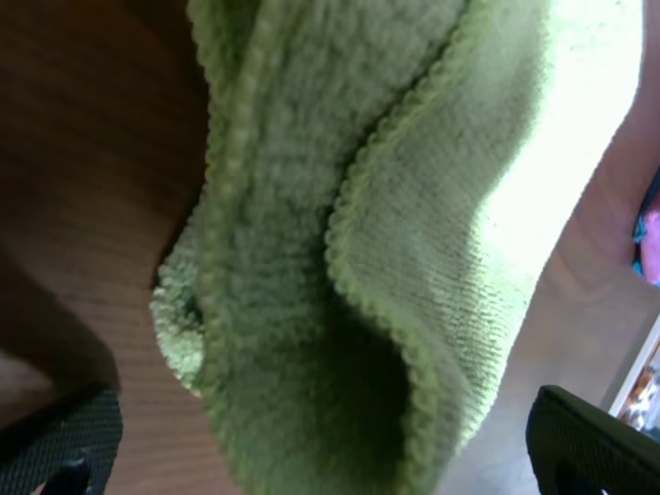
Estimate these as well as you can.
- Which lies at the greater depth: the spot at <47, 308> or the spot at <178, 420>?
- The spot at <178, 420>.
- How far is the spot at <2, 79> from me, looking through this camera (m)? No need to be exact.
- 0.06 m.
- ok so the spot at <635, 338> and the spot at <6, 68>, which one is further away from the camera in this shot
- The spot at <635, 338>.
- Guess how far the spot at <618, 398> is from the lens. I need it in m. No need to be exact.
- 1.02 m.
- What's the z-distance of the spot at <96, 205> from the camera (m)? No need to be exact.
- 0.08 m.
